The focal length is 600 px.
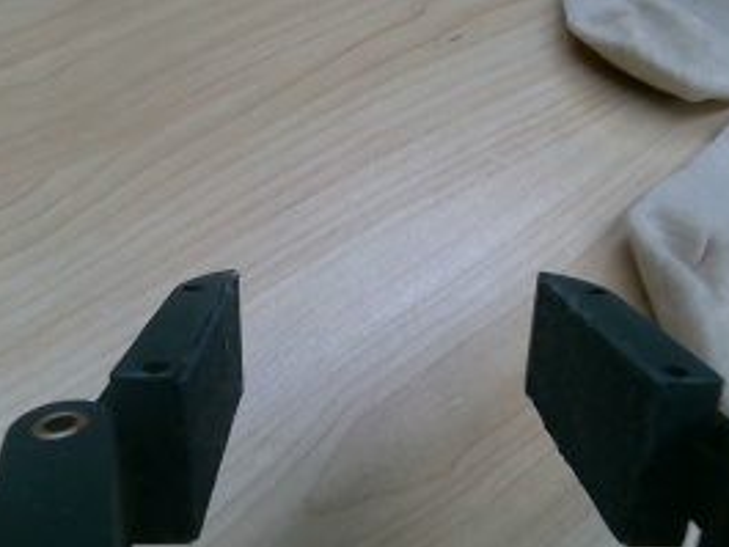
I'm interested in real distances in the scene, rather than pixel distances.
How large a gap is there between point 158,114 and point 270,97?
3.9cm

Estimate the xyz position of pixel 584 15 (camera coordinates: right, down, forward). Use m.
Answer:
(0.087, -0.103, 0.243)

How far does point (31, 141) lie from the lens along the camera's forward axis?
0.191 metres

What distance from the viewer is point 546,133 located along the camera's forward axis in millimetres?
205

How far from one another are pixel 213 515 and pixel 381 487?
0.038m

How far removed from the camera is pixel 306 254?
0.172 meters

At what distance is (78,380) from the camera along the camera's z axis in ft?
0.481

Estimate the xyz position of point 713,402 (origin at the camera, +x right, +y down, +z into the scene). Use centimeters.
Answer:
(4.1, 1.5, 7.2)

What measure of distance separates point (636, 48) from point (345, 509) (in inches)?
7.88

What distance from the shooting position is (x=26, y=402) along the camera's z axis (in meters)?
0.142

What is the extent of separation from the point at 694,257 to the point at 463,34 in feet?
0.397

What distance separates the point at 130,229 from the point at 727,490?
157 mm

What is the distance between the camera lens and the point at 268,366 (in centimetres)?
15.2

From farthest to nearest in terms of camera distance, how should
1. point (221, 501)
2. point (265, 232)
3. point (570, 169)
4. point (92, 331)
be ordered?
point (570, 169) → point (265, 232) → point (92, 331) → point (221, 501)

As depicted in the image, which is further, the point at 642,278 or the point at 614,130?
the point at 614,130

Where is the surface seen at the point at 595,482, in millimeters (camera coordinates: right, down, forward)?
(32, 29, 85)

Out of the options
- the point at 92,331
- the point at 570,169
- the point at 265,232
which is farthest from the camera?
the point at 570,169

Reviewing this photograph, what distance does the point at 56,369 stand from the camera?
14.8 centimetres

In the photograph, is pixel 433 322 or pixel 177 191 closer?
pixel 433 322

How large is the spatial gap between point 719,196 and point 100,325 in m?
0.185

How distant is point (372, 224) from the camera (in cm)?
18.0

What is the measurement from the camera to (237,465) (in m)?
0.137

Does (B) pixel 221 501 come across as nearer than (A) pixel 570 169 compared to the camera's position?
Yes
